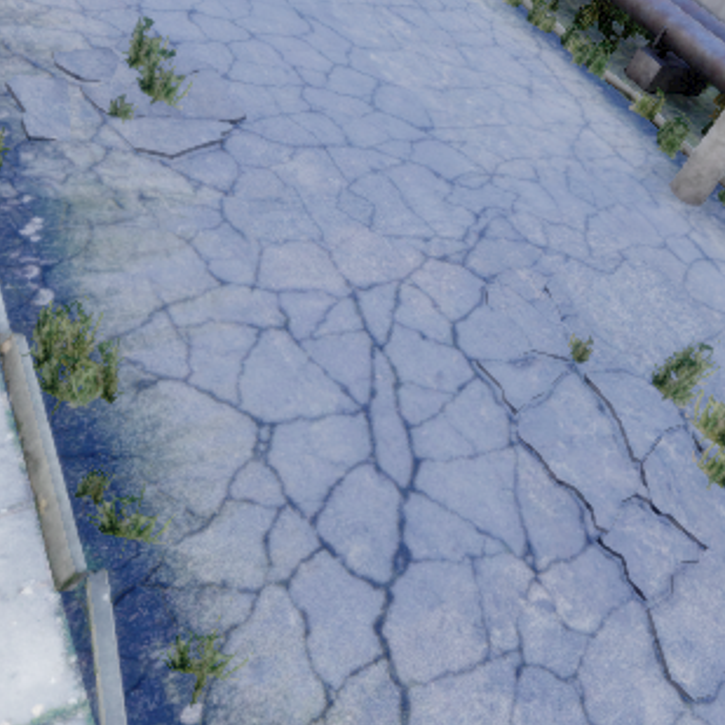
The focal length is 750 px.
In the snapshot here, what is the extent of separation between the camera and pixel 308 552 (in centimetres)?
448

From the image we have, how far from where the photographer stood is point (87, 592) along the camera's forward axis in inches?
157

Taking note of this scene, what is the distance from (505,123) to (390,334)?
431cm

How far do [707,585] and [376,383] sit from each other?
2.63 m

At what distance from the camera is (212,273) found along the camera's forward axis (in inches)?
220

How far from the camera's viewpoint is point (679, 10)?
10.6m

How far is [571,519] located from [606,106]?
728 centimetres

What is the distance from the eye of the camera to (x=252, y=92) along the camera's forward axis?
732 centimetres

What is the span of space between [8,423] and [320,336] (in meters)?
1.98

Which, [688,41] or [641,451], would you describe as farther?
[688,41]

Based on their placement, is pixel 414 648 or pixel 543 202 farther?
pixel 543 202

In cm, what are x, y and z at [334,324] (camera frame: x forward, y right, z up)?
(565, -17, 31)

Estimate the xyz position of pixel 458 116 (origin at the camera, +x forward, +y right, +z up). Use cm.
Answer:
(846, 115, 293)

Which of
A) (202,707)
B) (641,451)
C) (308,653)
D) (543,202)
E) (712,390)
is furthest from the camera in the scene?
(543,202)

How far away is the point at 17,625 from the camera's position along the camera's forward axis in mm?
3862

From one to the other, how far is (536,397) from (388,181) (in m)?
2.62

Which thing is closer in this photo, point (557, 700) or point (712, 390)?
point (557, 700)

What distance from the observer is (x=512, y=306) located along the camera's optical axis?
6.40 metres

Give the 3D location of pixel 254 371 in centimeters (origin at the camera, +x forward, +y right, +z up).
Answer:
(515, -67, -2)

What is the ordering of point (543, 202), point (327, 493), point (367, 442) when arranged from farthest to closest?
point (543, 202) > point (367, 442) > point (327, 493)

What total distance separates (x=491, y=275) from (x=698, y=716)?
361 centimetres

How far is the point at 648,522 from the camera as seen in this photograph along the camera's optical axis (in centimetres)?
533

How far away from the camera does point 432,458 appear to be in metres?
5.15
